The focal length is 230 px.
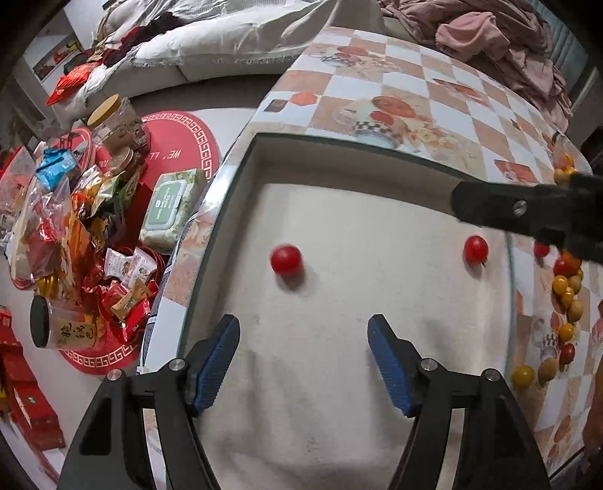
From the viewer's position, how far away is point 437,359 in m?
0.13

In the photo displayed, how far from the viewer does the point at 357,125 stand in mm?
204

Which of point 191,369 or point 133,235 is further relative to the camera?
point 133,235

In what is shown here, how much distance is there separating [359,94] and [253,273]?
23.6 centimetres

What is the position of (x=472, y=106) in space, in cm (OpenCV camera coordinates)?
(25.2, -22.6, 22.2)

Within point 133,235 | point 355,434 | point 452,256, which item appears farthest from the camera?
point 133,235

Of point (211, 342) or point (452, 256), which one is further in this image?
point (452, 256)

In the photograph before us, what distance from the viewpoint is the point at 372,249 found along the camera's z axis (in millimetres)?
160

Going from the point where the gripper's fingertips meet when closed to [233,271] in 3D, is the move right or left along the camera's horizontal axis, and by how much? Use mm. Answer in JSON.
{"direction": "left", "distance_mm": 50}

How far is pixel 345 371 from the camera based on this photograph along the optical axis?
0.13 m

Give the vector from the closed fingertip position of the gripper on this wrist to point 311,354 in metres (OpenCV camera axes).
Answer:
(0.005, 0.026, 0.008)

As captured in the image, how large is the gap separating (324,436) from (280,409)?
0.04m

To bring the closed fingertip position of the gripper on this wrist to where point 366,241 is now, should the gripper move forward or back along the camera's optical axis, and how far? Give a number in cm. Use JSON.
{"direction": "forward", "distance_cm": 3.1}

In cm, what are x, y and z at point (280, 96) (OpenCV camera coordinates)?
(-2.7, -18.7, 22.3)

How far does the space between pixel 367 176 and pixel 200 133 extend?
0.49 metres

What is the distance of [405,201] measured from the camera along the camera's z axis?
0.564ft

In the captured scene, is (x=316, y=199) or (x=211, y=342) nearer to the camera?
(x=211, y=342)

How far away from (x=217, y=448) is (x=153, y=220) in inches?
13.87

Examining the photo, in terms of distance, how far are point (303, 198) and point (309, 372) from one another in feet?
0.41

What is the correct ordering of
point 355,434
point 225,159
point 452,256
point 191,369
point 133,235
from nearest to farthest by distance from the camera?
point 191,369 < point 355,434 < point 452,256 < point 225,159 < point 133,235

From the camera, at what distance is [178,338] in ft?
0.49

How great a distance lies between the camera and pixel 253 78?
106.1 cm

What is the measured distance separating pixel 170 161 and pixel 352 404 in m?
0.58

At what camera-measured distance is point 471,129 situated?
0.20m

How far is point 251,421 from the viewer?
0.12 meters

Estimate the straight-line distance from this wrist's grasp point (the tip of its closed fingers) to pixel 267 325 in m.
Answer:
0.03

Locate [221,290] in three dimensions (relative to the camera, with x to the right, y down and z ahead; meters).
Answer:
(-0.058, 0.023, 0.154)
